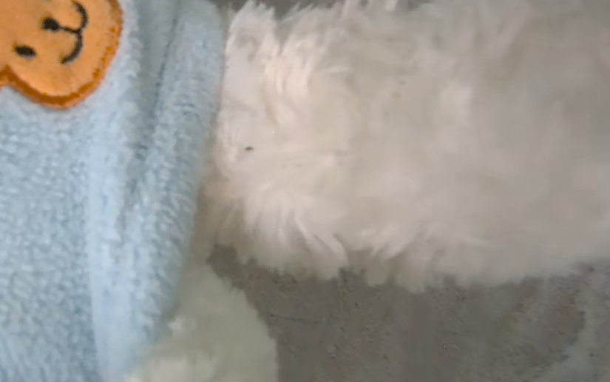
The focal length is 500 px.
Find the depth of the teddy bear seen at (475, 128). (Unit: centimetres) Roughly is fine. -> 11 centimetres.
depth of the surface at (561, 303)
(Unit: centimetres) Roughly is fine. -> 18 centimetres.
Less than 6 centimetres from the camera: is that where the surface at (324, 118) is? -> No.
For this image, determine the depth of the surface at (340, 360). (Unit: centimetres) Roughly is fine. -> 17 centimetres.
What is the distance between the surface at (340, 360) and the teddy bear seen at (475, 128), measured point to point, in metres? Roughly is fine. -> 0.09 metres.
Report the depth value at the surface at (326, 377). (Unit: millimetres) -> 166 millimetres.
